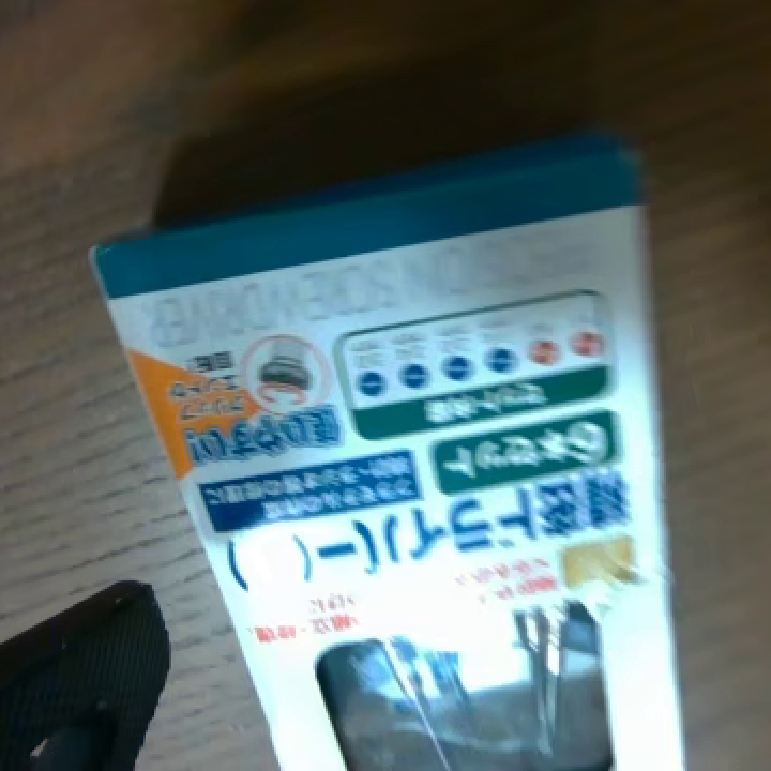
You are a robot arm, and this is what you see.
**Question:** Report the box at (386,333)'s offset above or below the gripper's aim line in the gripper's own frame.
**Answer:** 1.5 inches up

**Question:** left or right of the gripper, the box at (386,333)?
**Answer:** left

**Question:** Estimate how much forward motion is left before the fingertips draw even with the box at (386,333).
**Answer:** 0.8 inches

